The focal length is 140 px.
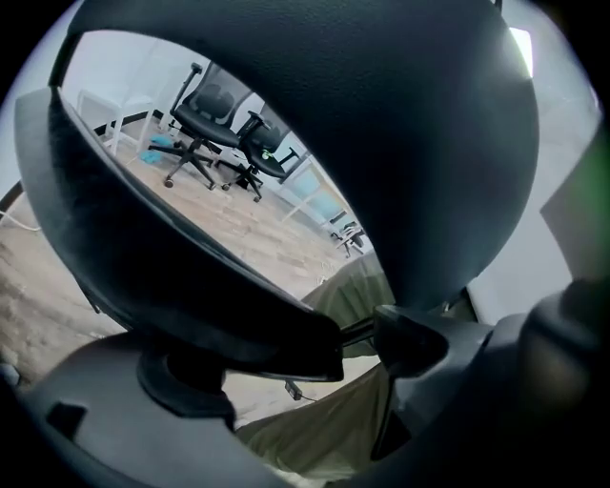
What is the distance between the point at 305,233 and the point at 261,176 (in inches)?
42.83

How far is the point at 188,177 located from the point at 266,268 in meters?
1.039

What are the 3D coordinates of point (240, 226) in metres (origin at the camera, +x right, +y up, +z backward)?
(-0.545, 0.133, -1.199)

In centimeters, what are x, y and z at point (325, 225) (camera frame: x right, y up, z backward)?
(52.9, 38.0, -334.9)

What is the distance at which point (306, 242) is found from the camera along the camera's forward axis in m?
2.027

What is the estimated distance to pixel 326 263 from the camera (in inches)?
83.72

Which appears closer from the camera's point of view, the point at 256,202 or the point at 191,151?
the point at 191,151

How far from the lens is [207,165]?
1243 millimetres

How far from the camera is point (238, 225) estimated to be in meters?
1.186

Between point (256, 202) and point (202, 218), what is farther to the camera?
point (256, 202)

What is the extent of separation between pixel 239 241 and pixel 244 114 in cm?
138.7

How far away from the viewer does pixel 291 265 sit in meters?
1.441

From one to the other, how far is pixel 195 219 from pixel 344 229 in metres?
3.139

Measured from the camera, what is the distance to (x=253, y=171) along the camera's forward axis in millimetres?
1513

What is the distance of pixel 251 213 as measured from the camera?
1.428 meters

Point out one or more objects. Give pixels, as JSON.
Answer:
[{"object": "backrest", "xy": [382, 123]}]

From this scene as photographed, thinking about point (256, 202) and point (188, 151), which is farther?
point (256, 202)

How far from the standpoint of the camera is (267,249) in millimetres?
1304
